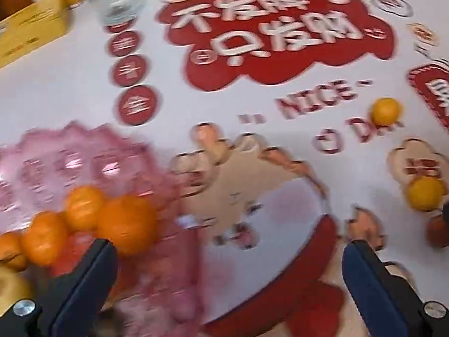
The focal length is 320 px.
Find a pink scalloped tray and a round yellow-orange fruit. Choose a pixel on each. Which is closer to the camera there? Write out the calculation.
Pink scalloped tray: at (27, 178), depth ~ 26.6 cm
Round yellow-orange fruit: at (126, 222), depth ~ 20.2 cm
Depths: 20.2 < 26.6
Closer: round yellow-orange fruit
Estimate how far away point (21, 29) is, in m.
0.425
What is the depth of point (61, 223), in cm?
22.3
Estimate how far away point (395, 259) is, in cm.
24.1
